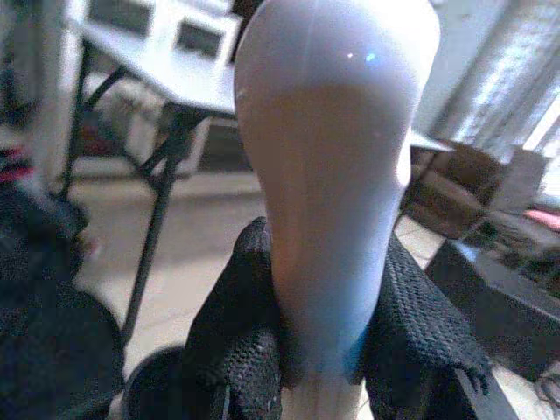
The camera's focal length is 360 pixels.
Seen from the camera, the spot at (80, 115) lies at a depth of 43 inches.
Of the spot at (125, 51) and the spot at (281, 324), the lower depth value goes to the spot at (281, 324).
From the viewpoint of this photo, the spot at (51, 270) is 32 inches away.
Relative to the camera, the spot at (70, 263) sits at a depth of 37 inches.
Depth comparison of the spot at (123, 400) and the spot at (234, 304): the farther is the spot at (123, 400).
